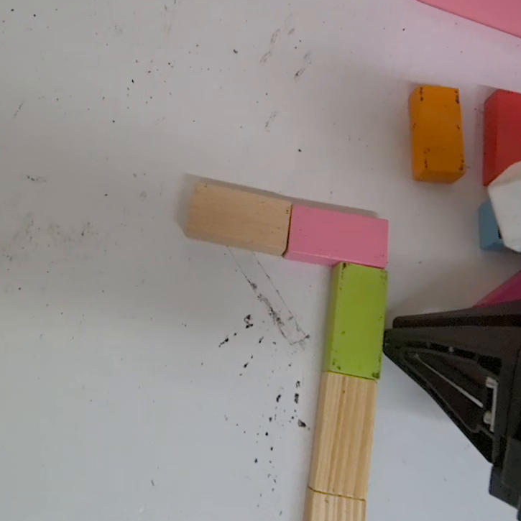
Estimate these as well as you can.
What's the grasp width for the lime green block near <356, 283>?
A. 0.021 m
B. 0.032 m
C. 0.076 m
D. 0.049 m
B

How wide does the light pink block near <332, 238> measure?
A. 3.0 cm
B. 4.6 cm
A

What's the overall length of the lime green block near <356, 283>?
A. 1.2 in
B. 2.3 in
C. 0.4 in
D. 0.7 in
B

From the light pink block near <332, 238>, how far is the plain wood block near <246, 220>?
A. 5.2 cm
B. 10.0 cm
A

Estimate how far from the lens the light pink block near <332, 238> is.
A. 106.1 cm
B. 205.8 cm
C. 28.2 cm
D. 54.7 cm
C

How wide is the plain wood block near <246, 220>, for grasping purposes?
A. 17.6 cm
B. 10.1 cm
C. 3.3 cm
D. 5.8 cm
C

